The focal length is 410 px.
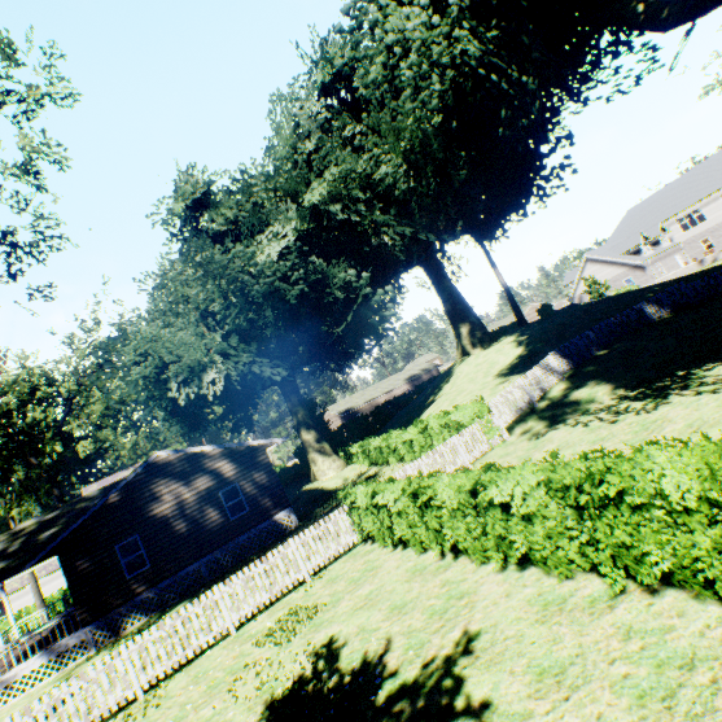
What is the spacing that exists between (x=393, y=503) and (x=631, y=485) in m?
6.28

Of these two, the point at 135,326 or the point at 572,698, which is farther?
the point at 135,326

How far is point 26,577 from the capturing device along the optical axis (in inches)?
1835

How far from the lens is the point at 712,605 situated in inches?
213

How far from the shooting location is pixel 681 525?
536cm

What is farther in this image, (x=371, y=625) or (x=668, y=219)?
(x=668, y=219)

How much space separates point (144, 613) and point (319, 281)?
64.4ft

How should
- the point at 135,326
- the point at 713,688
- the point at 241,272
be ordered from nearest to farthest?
the point at 713,688
the point at 241,272
the point at 135,326

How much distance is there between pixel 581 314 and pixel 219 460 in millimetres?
27329

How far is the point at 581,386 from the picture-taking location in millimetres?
19211

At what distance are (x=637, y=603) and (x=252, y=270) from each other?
23.0m

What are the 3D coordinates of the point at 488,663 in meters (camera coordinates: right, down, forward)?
(1.80, 4.32, 6.26)

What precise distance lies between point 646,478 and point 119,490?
21.3 meters

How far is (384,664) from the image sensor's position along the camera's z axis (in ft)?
24.2

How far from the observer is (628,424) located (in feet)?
42.9

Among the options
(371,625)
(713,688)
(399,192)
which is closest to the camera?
(713,688)

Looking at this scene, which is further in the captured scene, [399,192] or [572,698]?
[399,192]

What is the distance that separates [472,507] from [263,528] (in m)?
16.3

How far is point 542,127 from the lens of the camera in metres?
23.2

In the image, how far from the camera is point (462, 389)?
30786 mm

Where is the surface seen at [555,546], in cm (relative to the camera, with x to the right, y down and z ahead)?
(346, 331, 780)

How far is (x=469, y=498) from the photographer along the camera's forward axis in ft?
27.5

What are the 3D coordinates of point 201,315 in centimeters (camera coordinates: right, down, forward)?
(-1150, -330, 2903)
